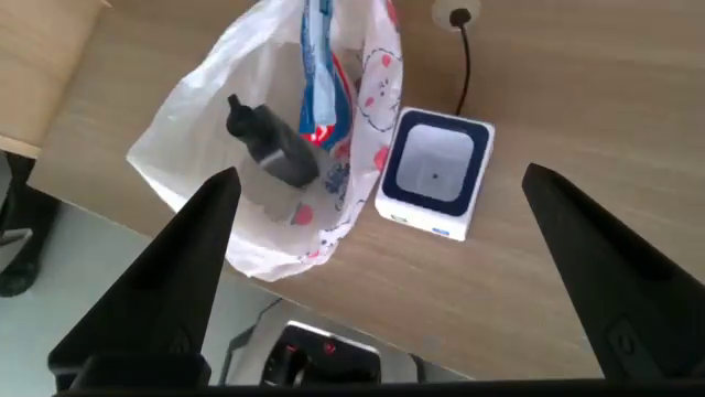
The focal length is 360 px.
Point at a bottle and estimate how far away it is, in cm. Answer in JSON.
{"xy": [278, 148], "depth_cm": 35.2}
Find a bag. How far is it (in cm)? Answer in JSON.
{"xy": [292, 224], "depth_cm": 42.8}
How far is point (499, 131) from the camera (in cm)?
39.8
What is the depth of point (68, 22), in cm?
58.5
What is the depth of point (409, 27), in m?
0.455
